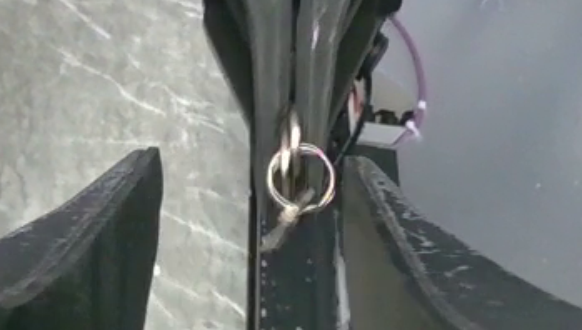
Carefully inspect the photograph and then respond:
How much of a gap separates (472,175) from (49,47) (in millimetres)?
413

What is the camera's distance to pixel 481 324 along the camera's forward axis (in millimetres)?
73

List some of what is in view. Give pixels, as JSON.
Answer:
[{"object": "key ring", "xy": [301, 174]}]

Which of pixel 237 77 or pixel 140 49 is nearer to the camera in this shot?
pixel 237 77

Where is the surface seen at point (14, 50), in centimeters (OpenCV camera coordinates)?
(-25.4, -10.5, 64.9)

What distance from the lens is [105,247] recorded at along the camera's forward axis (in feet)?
0.39

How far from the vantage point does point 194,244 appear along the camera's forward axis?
58.0cm

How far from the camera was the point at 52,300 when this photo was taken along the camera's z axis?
0.313 feet

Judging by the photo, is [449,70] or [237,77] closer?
[237,77]

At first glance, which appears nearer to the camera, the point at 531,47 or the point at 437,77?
the point at 437,77

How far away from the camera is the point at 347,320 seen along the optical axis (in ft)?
1.86

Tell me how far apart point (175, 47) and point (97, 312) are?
596 millimetres

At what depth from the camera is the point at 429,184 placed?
665mm

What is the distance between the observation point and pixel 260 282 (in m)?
0.57

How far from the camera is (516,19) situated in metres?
0.83

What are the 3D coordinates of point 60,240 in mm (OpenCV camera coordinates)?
(-31, 10, 99)

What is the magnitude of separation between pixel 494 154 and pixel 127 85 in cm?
35.5

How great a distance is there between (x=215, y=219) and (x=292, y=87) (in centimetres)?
44.3
